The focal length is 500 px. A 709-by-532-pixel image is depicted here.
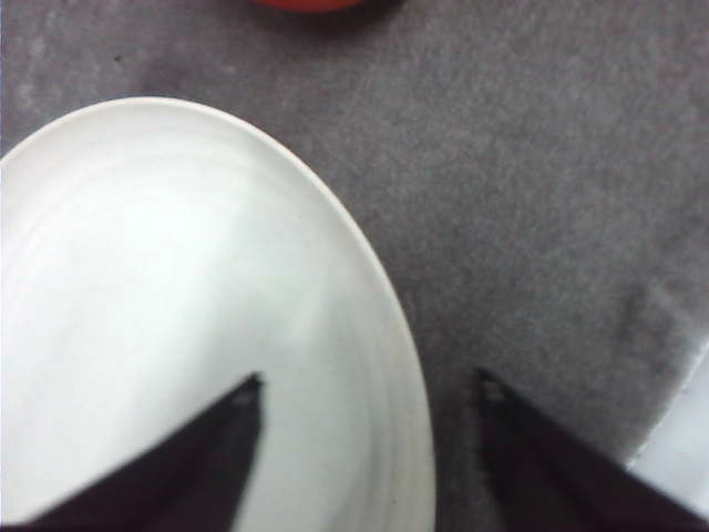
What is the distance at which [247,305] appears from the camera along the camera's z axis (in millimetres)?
158

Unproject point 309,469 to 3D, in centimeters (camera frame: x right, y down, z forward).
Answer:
(-1.7, 5.9, 14.5)

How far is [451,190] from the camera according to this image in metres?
0.14

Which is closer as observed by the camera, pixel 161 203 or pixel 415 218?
pixel 415 218

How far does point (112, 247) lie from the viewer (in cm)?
18.0

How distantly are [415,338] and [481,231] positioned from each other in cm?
3.5

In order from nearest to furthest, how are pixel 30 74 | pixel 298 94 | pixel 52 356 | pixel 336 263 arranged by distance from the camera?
pixel 336 263, pixel 298 94, pixel 52 356, pixel 30 74

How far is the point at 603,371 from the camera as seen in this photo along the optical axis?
0.12 m

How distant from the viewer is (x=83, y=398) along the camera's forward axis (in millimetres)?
181

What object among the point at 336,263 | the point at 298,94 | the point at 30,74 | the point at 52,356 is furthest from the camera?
the point at 30,74

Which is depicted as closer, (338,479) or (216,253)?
(338,479)

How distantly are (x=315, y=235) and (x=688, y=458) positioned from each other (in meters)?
0.10

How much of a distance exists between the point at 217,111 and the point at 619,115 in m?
0.11

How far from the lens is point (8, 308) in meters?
0.19

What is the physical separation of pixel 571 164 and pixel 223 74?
0.12m

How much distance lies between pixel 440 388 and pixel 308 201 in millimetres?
62

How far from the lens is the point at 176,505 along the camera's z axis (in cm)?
7.4

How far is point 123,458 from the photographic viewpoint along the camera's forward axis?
17.2cm

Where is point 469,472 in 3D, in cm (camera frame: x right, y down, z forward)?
(2.0, 4.2, 10.2)

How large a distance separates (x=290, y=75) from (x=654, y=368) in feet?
0.44

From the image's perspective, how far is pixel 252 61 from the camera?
6.66 inches

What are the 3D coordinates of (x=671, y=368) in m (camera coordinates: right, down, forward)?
(0.071, 0.024, 0.118)

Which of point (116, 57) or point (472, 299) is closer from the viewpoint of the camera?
point (472, 299)
